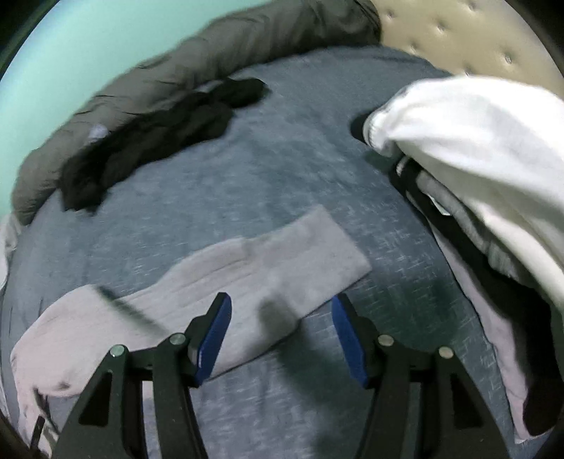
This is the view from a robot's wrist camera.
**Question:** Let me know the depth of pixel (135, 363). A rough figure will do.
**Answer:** 0.06 m

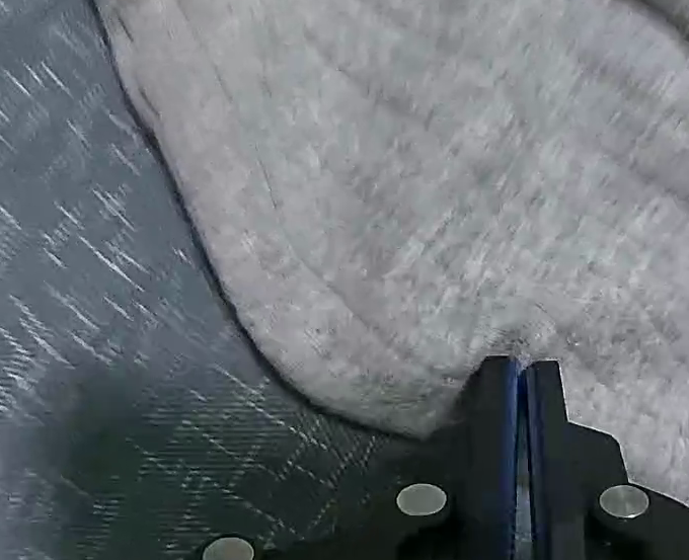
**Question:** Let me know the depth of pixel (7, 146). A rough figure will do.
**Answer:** 0.14 m

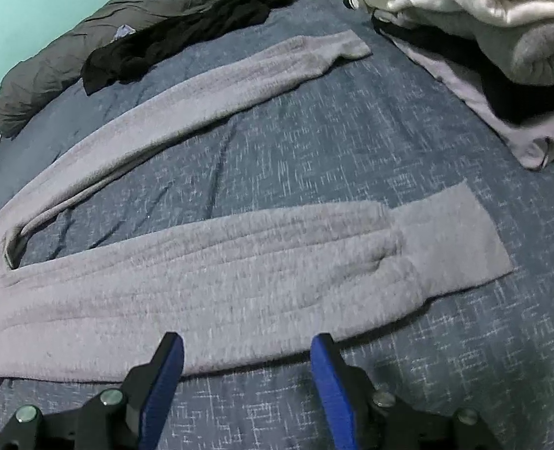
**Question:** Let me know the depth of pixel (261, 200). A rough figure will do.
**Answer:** 0.29 m

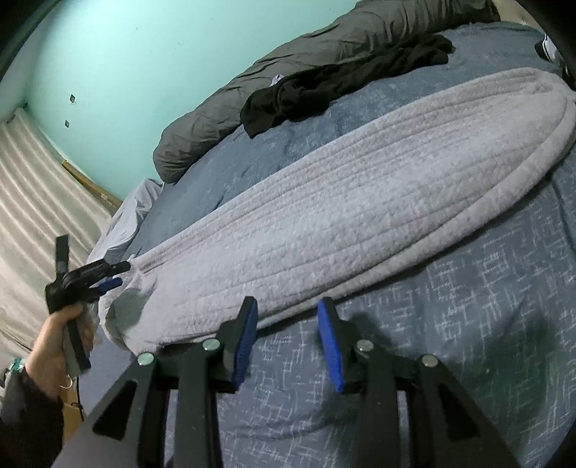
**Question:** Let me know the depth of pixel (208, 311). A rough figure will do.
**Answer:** 0.18 m

